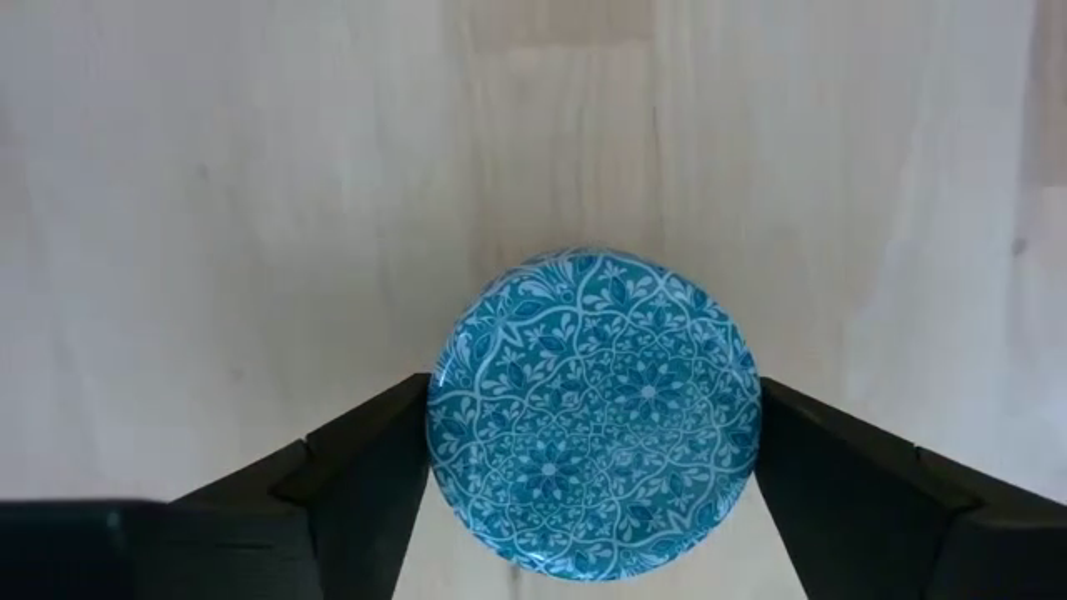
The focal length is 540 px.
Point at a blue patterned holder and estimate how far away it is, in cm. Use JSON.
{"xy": [594, 407], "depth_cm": 9.4}
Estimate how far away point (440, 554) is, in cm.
14.0
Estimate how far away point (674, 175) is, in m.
0.128
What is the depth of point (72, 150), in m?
0.117
